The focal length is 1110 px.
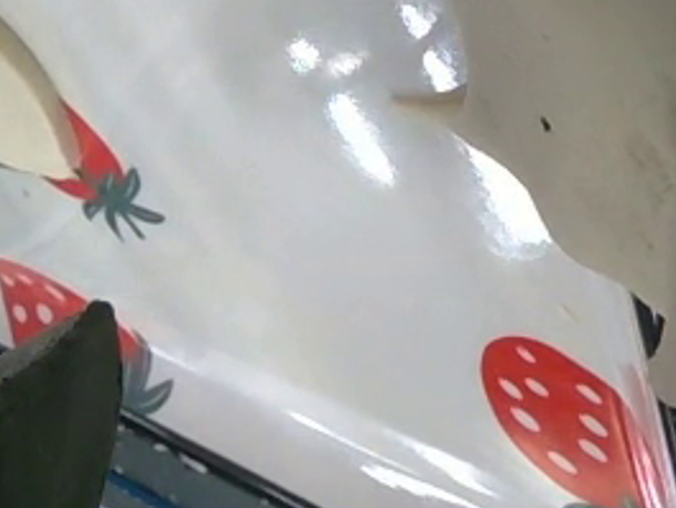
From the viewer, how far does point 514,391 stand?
192mm

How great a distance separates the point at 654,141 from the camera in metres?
0.095

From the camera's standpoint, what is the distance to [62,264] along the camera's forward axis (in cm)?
30.1

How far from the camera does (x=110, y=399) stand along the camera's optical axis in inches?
5.83

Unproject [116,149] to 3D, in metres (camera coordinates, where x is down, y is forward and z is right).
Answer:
(-0.021, 0.225, -0.044)

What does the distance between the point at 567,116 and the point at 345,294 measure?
0.111 metres

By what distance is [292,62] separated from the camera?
160mm

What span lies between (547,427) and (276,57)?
3.22 inches

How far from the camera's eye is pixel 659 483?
0.599 feet

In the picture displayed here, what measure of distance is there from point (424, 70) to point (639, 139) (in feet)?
0.168

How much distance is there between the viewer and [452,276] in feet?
0.580

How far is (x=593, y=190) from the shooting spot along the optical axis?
0.105 meters

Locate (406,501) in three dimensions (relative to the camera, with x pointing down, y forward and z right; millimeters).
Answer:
(57, 259, 17)

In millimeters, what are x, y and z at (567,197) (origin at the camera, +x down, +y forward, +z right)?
(-6, 108, 23)

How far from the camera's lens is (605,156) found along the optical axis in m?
0.100
